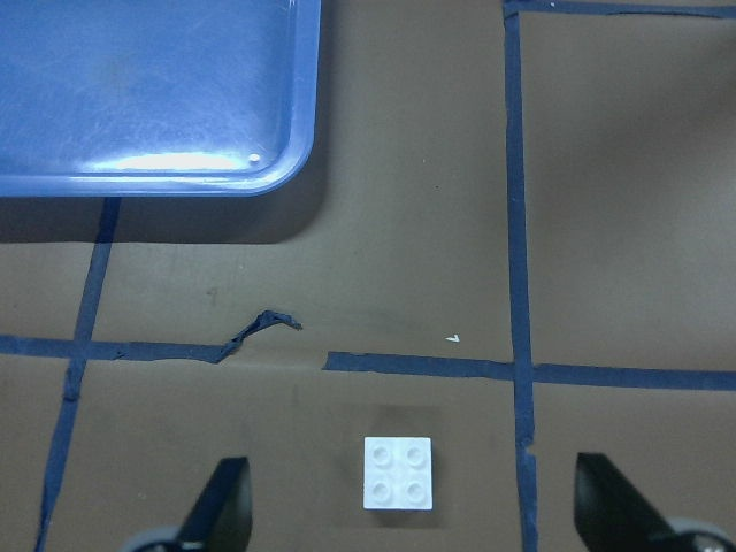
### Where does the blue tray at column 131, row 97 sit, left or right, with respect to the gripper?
left

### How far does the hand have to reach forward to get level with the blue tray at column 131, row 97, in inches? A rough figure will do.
8 in

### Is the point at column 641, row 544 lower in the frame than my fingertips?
yep

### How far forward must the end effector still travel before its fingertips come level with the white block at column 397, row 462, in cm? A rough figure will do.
9 cm

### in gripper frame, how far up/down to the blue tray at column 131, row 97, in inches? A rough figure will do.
6 in up

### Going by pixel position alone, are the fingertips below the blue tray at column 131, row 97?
yep

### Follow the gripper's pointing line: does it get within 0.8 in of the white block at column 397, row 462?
nope

